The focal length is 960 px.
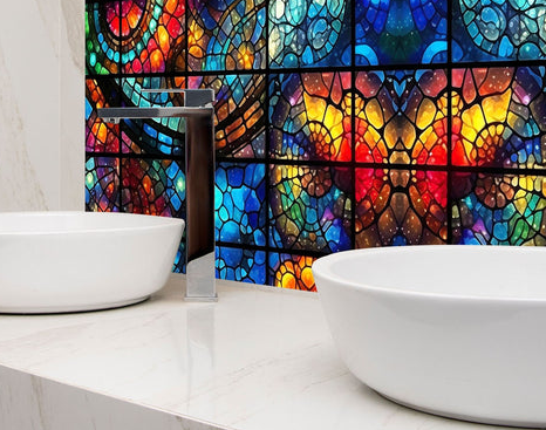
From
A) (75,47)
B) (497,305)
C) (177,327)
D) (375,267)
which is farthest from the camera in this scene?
(75,47)

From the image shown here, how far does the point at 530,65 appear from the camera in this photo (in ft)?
4.58

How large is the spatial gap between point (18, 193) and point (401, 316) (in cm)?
143

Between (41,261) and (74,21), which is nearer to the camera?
(41,261)

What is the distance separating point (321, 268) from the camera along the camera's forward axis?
1065mm

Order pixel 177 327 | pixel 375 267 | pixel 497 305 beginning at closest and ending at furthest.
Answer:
pixel 497 305 → pixel 375 267 → pixel 177 327

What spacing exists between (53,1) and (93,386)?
4.14 ft

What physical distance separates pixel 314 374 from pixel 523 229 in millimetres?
453

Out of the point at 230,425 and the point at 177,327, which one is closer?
the point at 230,425

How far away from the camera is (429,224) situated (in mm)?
1548

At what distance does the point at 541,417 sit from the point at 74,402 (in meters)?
0.54

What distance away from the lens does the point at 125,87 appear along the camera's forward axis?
207 cm

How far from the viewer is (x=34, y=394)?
47.7 inches

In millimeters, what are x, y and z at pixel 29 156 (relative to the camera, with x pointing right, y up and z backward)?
(-529, 132, -2188)

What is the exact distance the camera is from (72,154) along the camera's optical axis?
7.25ft

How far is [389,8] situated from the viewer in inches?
61.9

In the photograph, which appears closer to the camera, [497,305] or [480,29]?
[497,305]

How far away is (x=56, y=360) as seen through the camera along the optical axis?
1288 mm

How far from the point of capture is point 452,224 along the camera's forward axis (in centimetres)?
152

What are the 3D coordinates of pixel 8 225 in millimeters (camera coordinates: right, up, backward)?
(-490, -16, -1883)

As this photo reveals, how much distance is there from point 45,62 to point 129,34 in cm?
25

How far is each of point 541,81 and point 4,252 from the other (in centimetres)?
85

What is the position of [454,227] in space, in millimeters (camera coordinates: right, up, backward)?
(288, -21, -1517)
